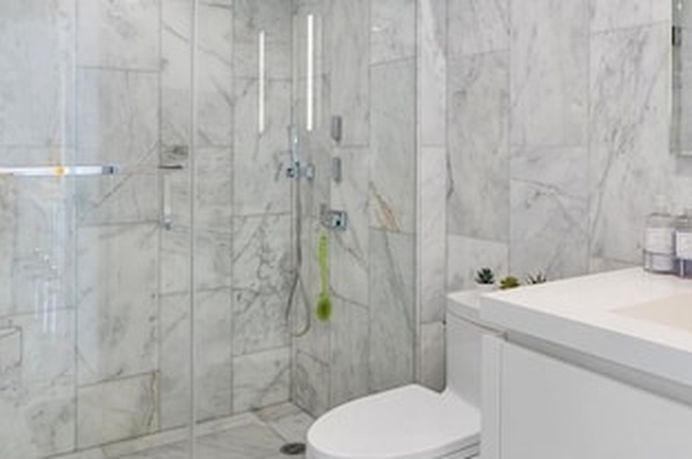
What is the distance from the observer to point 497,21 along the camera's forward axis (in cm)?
222

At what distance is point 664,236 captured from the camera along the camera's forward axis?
5.27 feet

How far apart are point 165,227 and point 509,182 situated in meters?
1.27

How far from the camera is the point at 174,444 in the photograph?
2.58 metres

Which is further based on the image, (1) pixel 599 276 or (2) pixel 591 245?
(2) pixel 591 245

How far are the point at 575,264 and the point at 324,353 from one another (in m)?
1.23

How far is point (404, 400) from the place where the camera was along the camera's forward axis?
2.11m

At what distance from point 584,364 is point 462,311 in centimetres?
89

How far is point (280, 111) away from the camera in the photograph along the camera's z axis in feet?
8.91

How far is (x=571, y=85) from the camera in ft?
6.37

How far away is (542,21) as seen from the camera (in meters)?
2.02

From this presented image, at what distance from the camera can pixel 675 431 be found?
3.41 feet

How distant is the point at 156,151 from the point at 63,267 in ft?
1.66

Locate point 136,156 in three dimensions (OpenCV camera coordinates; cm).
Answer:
(-73, -27, 243)

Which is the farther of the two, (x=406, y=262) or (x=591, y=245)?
(x=406, y=262)

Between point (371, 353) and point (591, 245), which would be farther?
point (371, 353)

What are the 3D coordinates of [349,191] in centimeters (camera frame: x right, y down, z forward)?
(2, -16, 268)

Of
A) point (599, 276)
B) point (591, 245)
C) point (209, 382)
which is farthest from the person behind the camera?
point (209, 382)

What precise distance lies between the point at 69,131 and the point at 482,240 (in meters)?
1.47

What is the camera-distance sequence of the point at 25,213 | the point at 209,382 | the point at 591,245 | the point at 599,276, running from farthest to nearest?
the point at 209,382 > the point at 25,213 > the point at 591,245 > the point at 599,276

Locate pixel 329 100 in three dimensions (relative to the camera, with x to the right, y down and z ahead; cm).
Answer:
(-6, -52, 263)

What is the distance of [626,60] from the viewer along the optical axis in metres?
1.75

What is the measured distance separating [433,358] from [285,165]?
971 millimetres
